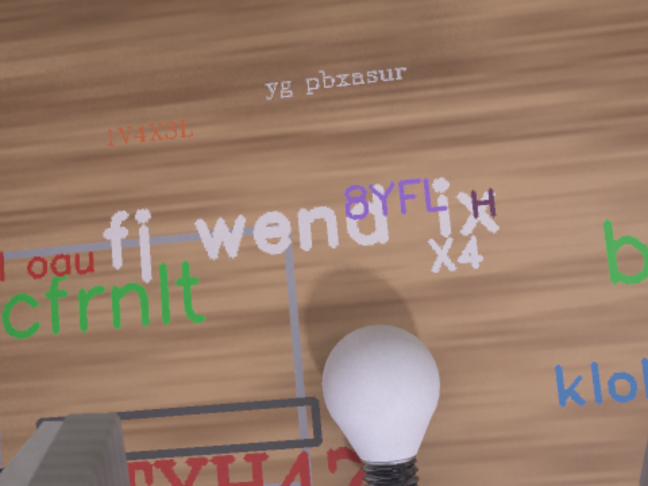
Need depth of the bulb seen at (382, 400) from the camera.
Answer:
7.2 in
Please report the distance between the lens and the surface at (412, 479).
Answer:
7.6 in
How far does the surface at (444, 326) lie from the point of view of this shot?
Answer:
8.6 in
Next, the distance between the surface at (276, 408) and the bulb seen at (382, 400).
Answer:
2.0 in
How far away from the viewer does the surface at (502, 231) sit?
Answer:
8.6 in
Can you tell how far the surface at (276, 408) is from the camera?
Answer:
8.7 in
What's the depth of the surface at (442, 402) in this frame?
Answer:
8.5 in
If I'm looking through this camera, how far away is the surface at (49, 288)?
Answer:
9.1 in
